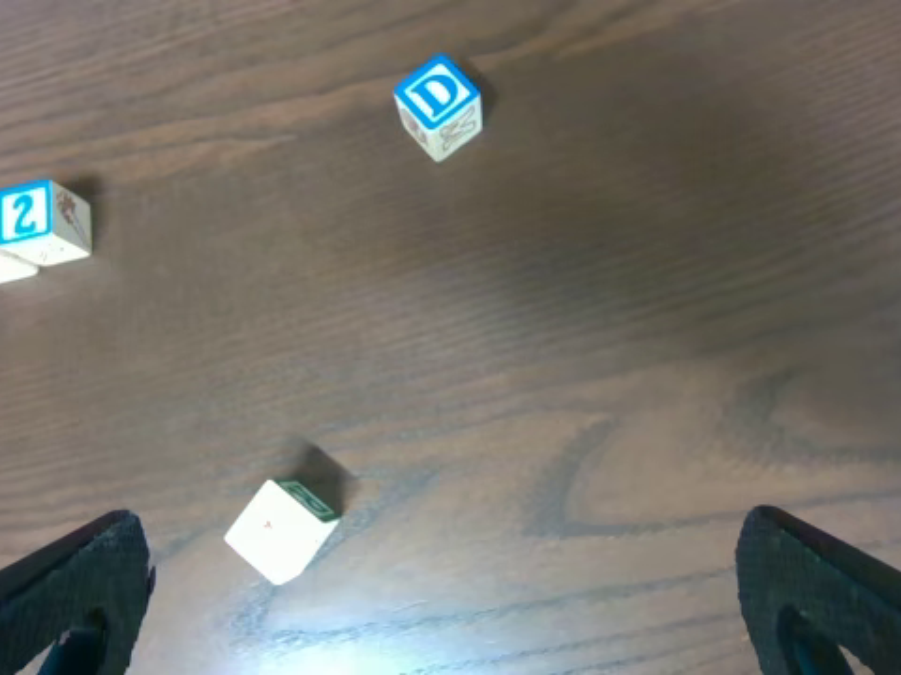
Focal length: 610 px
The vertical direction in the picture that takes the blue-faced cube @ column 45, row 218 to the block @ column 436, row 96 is up.
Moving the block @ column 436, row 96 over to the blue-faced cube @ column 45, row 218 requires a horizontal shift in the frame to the left.
